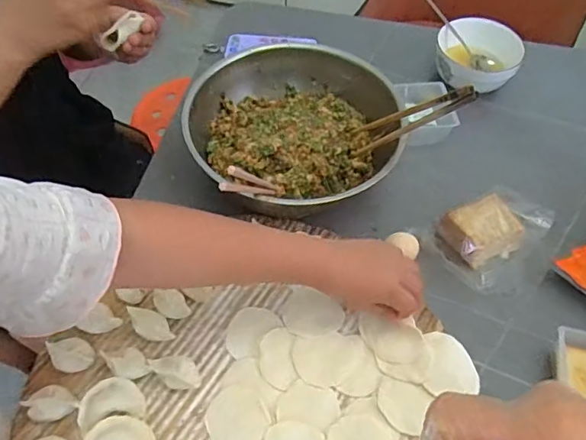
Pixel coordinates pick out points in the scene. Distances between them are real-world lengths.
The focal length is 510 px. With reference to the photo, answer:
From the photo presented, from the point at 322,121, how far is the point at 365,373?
1.049 feet

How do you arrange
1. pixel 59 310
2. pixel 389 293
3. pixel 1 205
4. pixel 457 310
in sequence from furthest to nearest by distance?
pixel 457 310 > pixel 389 293 > pixel 59 310 > pixel 1 205

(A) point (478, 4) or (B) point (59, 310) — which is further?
(A) point (478, 4)

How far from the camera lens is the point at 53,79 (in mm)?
760

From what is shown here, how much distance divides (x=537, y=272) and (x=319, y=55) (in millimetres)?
390

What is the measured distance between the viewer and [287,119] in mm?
658

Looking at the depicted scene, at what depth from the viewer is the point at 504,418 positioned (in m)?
0.177

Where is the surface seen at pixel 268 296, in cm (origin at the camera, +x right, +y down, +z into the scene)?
(-2.7, 8.5, 56.7)

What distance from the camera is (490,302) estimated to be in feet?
1.891

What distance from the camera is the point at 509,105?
0.745 m

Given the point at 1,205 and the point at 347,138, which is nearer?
the point at 1,205

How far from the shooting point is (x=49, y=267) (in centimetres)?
34.0

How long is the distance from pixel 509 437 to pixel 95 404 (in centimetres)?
41.4

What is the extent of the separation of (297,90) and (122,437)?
49.1 cm

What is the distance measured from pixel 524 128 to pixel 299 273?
1.513 feet

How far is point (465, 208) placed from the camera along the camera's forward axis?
0.603m

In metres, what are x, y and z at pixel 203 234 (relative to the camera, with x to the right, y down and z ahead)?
(-0.078, 0.012, 0.440)

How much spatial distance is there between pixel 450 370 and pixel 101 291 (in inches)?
13.31

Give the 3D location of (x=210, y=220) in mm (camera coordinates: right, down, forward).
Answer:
(-72, 0, 447)

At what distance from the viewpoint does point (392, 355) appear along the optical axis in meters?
0.521

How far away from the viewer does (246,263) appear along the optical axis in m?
0.458

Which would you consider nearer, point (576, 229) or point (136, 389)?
point (136, 389)

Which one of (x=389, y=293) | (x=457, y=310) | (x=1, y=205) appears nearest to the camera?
(x=1, y=205)
